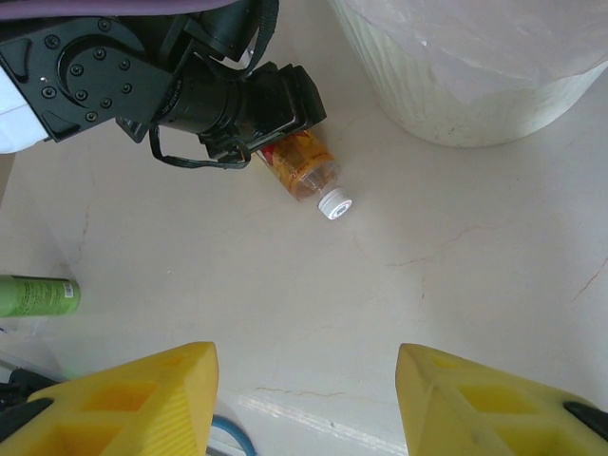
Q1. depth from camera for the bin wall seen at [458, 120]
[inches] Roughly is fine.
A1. 12in

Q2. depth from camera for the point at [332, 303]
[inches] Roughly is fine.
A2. 15in

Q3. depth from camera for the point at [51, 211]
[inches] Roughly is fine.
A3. 22in

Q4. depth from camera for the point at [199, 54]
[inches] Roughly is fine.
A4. 10in

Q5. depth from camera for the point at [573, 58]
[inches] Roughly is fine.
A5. 5in

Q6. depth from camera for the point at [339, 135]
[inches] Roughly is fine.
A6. 16in

